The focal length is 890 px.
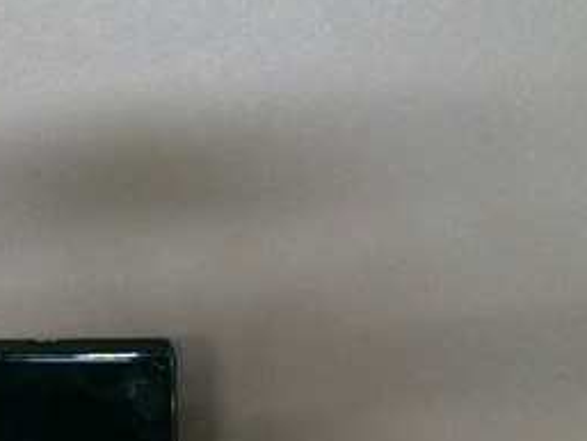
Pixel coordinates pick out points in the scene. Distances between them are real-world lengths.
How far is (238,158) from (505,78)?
0.239 ft

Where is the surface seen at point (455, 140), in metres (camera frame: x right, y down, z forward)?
(0.042, -0.021, 0.244)

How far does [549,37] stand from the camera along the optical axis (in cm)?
24.1

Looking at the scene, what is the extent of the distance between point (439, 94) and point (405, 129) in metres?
0.012

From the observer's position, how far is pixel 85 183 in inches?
9.17

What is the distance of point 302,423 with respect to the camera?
254 millimetres

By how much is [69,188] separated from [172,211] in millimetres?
28

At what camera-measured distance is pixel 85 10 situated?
0.224 m

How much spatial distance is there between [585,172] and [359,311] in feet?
0.231

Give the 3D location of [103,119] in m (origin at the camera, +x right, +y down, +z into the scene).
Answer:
(-0.050, -0.027, 0.230)

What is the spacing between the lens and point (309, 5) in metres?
0.231

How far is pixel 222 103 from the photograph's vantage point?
234mm

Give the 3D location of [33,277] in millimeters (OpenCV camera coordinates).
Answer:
(-71, 16, 236)

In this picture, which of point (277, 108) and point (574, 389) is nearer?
point (277, 108)

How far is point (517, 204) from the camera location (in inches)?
9.81

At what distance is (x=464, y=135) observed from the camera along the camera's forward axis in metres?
0.244

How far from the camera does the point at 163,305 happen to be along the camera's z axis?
242 millimetres

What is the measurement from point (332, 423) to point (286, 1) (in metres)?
0.117

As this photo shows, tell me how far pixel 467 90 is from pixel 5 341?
0.141 meters
